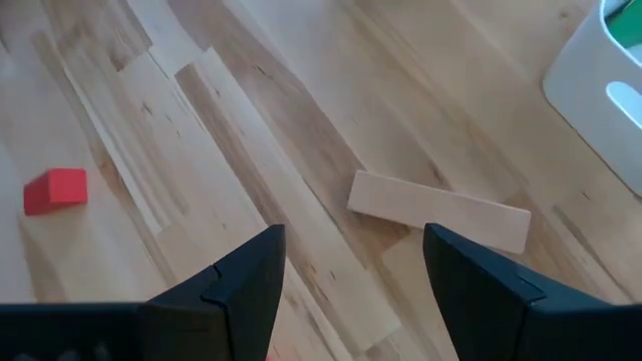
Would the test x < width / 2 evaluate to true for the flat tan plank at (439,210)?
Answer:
no
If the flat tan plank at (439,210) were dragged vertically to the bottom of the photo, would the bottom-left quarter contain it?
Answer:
no
